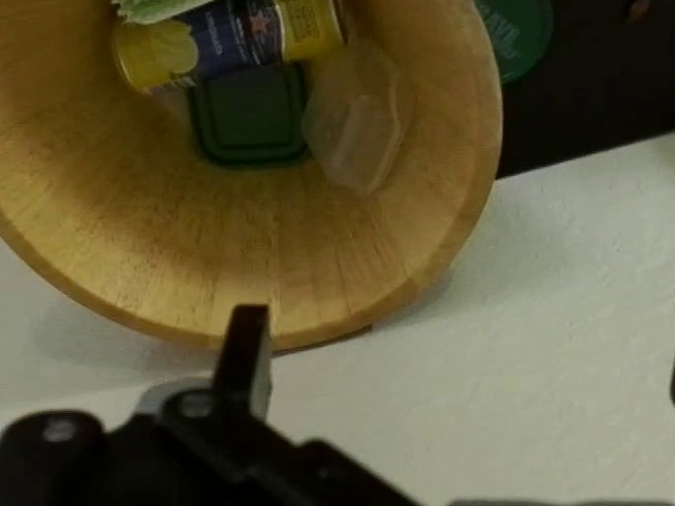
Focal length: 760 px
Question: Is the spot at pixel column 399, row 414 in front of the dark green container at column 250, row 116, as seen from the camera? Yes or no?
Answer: Yes.

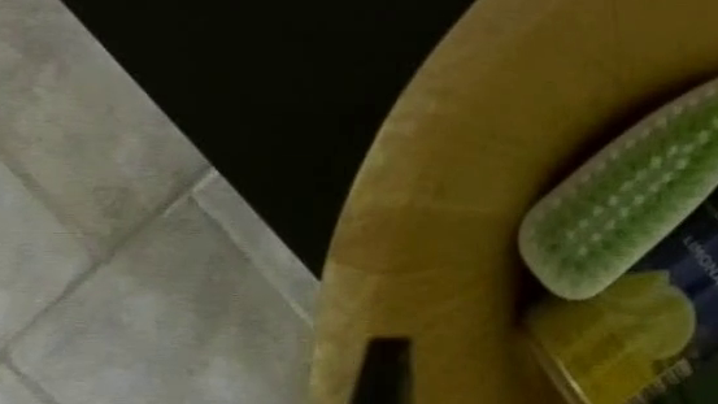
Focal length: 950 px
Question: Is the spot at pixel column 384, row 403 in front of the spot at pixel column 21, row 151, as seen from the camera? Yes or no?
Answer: Yes.

